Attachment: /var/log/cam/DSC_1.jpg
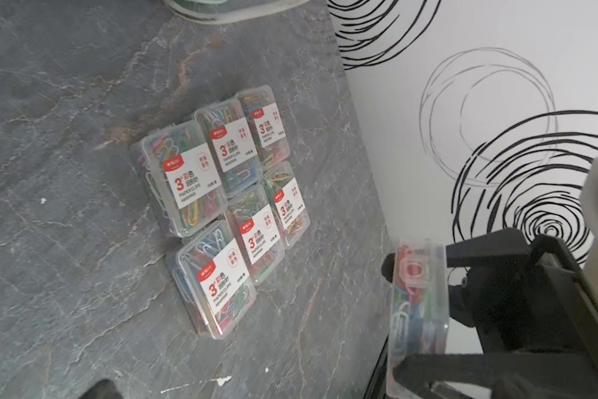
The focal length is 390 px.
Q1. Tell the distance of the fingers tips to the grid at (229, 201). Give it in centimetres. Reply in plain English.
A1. Looks like 23.3 centimetres.

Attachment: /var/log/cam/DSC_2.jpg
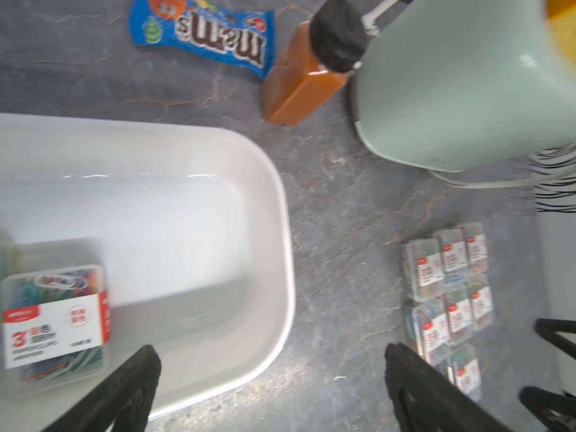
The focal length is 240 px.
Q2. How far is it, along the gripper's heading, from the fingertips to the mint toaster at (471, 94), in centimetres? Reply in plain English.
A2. Something like 15.4 centimetres.

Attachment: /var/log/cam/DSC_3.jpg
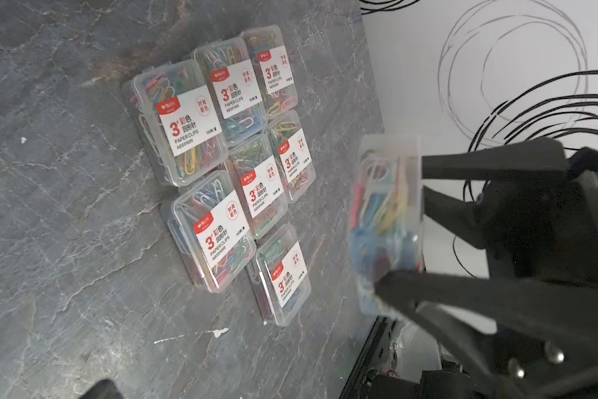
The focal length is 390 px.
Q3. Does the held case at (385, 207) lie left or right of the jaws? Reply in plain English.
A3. Pretty sure it's right.

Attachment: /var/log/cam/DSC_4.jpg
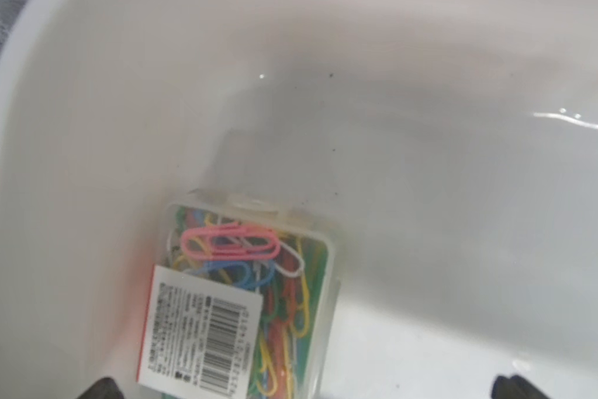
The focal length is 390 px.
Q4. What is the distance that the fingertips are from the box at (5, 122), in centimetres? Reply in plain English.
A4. Around 8.4 centimetres, I'd say.

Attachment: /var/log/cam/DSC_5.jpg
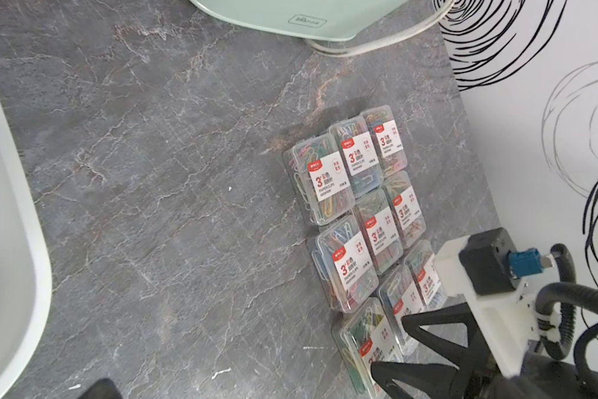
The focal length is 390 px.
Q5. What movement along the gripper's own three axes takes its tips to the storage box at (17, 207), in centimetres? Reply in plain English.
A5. It's 11.8 centimetres to the left, 0.4 centimetres up and 7.4 centimetres forward.

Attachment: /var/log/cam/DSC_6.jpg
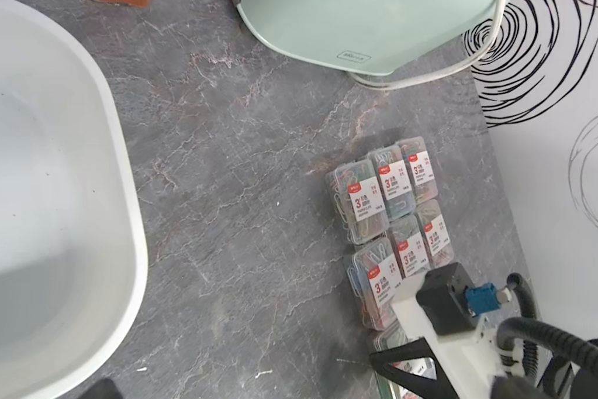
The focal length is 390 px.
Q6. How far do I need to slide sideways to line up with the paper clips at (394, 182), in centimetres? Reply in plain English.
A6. It comes to 9.2 centimetres to the right.

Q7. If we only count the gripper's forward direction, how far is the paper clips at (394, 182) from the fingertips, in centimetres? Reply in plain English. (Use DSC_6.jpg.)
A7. 29.9 centimetres.

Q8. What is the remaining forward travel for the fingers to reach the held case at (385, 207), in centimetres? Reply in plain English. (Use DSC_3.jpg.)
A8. 6.4 centimetres forward.

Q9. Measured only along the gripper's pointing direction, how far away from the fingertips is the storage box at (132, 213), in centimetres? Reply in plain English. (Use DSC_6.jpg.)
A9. 10.0 centimetres in the pointing direction.

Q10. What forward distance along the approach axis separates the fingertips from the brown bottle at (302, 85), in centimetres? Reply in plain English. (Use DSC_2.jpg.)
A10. 15.2 centimetres forward.

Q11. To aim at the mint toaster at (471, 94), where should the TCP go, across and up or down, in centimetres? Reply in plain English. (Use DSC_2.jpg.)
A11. Jog 16.1 centimetres to the right and 8.4 centimetres up.

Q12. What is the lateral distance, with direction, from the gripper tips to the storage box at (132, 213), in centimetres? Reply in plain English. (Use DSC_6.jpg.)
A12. 8.5 centimetres to the left.

